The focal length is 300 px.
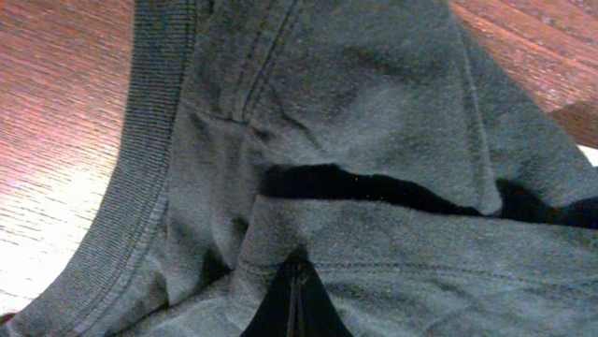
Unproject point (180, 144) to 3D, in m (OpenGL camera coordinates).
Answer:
(-0.042, 0.009, -0.106)

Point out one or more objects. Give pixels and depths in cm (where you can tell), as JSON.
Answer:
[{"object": "ribbed band", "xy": [141, 178]}, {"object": "garment", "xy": [373, 111], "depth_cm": 9.4}]

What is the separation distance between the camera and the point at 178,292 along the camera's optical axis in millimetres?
122

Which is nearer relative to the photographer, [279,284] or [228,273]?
[279,284]

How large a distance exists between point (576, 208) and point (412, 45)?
0.09 metres

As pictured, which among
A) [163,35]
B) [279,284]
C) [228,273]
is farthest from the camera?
[228,273]

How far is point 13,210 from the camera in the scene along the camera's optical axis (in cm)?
12.0

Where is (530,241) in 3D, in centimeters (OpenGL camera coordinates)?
(8.5, -2.7, -11.1)

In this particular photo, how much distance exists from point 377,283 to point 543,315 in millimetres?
75

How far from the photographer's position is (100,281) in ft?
0.41

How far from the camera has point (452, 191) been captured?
104 mm

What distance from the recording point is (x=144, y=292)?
128 millimetres

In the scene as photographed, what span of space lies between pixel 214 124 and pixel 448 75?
0.08 m

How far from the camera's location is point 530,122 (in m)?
0.10

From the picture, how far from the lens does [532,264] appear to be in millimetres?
114

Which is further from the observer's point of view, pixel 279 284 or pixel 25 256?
pixel 25 256

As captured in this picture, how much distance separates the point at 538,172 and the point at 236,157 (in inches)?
4.15

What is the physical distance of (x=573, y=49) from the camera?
9.8 centimetres
